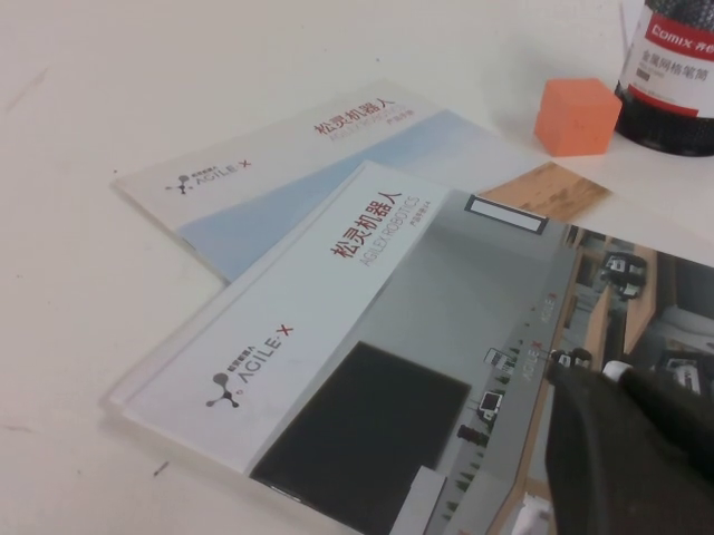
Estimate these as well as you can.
- direct distance the surface at (291, 146)–the surface at (586, 434): 32.9 cm
- farther item, the surface at (586, 434) vs the surface at (240, 334): the surface at (240, 334)
- nearer to lens (the surface at (291, 146) / the surface at (190, 225)): the surface at (190, 225)
